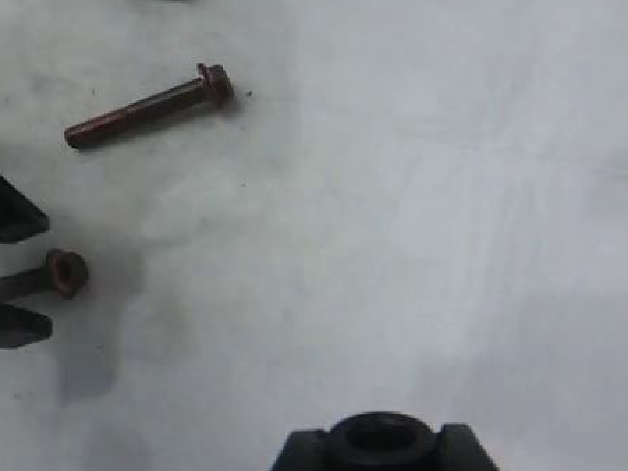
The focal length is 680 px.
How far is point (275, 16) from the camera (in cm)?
32.0
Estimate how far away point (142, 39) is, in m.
0.319
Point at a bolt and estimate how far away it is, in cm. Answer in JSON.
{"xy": [210, 87], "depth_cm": 29.8}
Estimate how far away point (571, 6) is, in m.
0.320
